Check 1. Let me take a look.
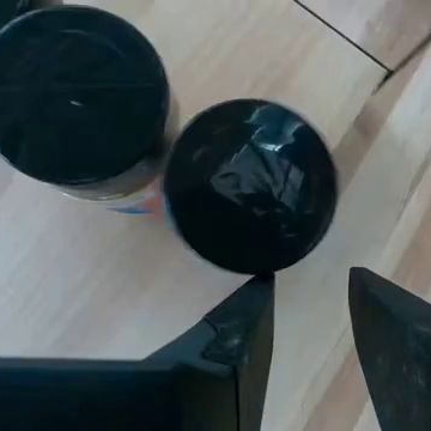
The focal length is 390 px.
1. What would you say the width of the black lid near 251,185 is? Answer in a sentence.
That'd be about 1.7 inches.
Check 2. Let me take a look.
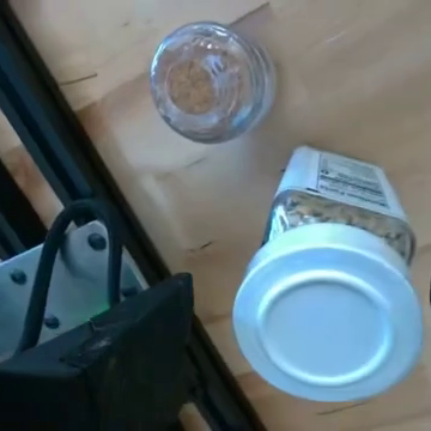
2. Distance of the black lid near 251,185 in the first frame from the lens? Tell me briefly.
3.8 inches from the camera.
